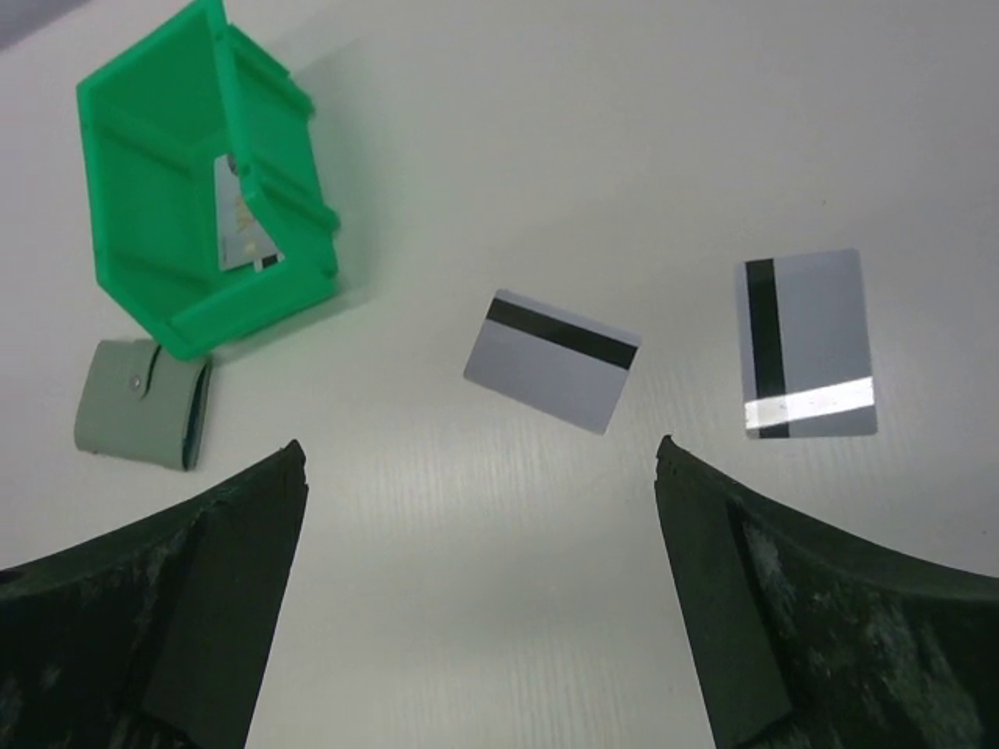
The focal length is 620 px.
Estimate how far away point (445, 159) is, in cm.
36.4
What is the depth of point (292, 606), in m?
0.357
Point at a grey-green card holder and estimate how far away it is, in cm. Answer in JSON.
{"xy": [141, 412], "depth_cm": 40.6}
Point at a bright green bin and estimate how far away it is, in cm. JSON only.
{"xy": [195, 94], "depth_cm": 40.3}
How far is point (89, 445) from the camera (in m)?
0.421
